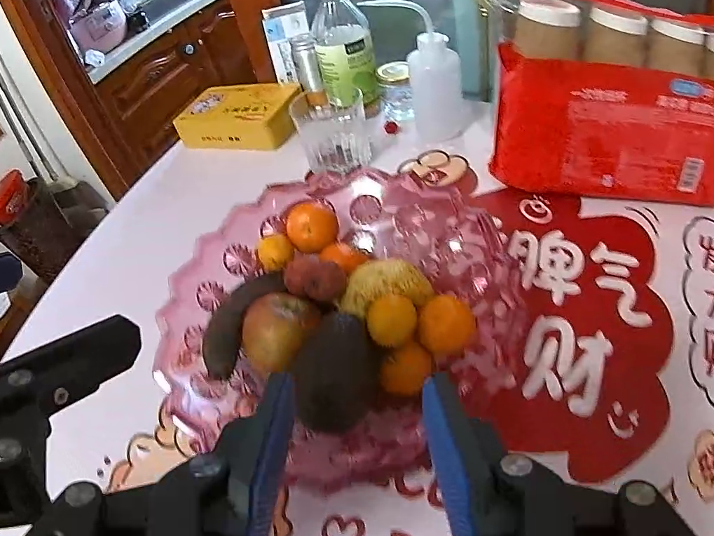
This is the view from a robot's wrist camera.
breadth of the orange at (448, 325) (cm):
3.9
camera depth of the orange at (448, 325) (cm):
27.7
